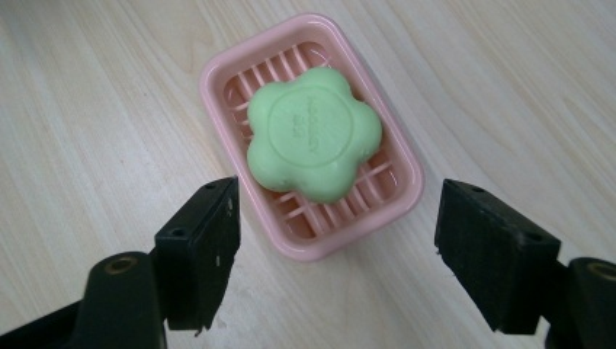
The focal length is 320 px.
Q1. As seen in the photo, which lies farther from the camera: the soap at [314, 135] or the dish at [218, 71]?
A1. The dish, by depth.

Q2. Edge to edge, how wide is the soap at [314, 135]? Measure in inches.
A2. 2.4 inches

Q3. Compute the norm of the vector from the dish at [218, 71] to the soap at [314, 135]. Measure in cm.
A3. It's about 7.1 centimetres.

